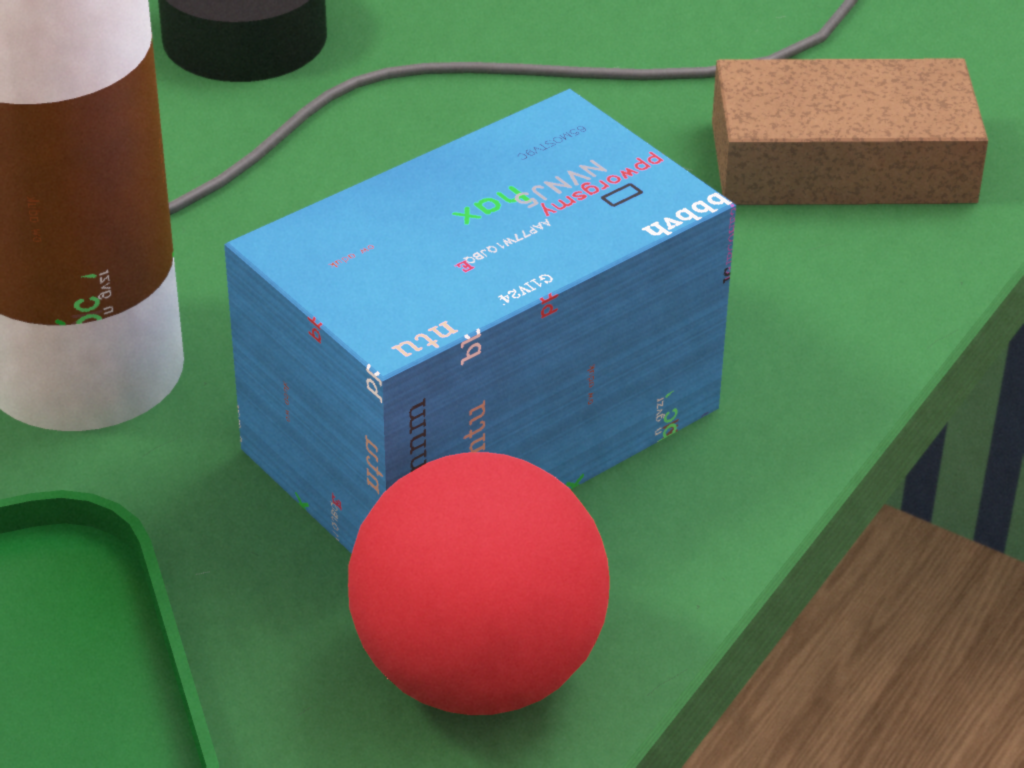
- From the camera, how far is the ball at pixel (x=478, y=584) in centimetres?
- roughly 60.3 centimetres
- From the camera, how far is the spot at (x=9, y=596) in centimetres?
- roughly 67.3 centimetres
- From the camera, how far is the box at pixel (x=847, y=131) in centimetres?
- roughly 80.1 centimetres
- From the camera, how far is the spot at (x=852, y=637) in centimetres?
- roughly 156.4 centimetres
- From the camera, how far is the spot at (x=960, y=146) in centimetres?
- roughly 80.1 centimetres
- From the camera, how far is the spot at (x=973, y=148) in centimetres?
- roughly 80.1 centimetres
- how far away is the spot at (x=874, y=143) from the camera in this shot
(Unit: centimetres)
- roughly 79.9 centimetres
